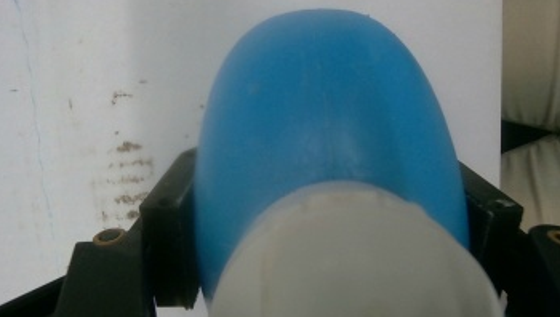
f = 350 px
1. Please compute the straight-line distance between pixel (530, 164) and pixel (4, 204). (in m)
Just about 0.49 m.
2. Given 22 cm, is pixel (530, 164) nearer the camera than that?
nope
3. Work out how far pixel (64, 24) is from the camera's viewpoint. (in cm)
It's 22 cm away.
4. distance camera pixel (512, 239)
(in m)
Roughly 0.08 m from the viewpoint.
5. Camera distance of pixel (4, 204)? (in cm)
Its depth is about 24 cm.
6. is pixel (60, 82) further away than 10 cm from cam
yep
